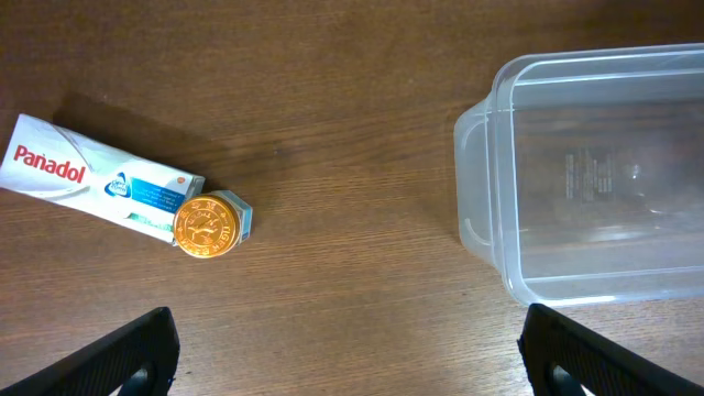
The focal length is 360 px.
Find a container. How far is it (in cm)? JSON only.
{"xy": [580, 138], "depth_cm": 28.6}
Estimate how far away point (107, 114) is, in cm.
26.2
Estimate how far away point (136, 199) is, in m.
0.234
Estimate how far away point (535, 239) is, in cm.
28.8
